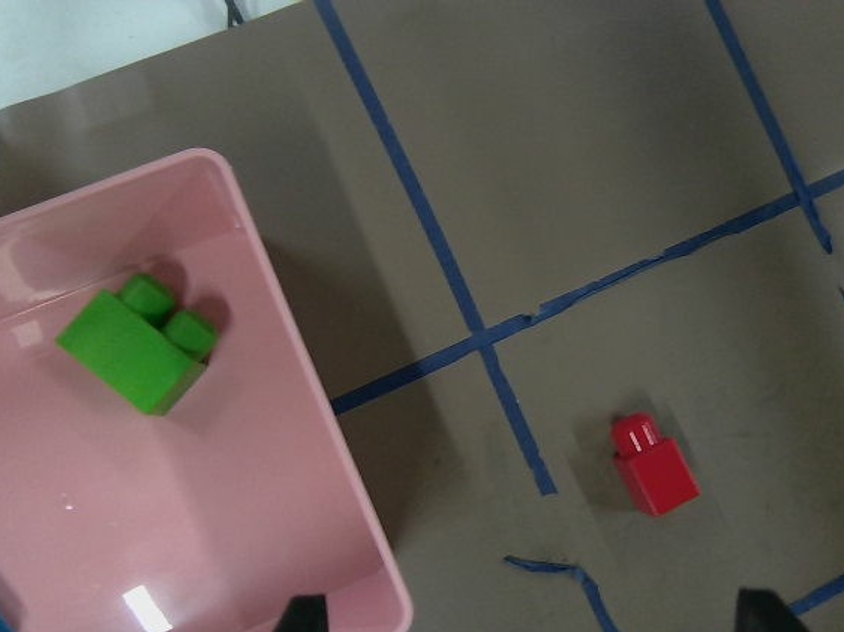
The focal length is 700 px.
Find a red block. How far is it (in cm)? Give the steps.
Position in the image: (648, 460)
Opposite edges: (626, 416), (673, 509)
Size in pixels = √((673 − 626)² + (509 − 416)²) = 104 px
Real size ≈ 5.9 cm
Depth = focal length × real size / size in pixels = 700 × 5.9 / 104 = 39.7 cm
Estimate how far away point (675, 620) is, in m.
0.43
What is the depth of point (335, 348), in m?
0.42
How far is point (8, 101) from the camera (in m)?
0.48
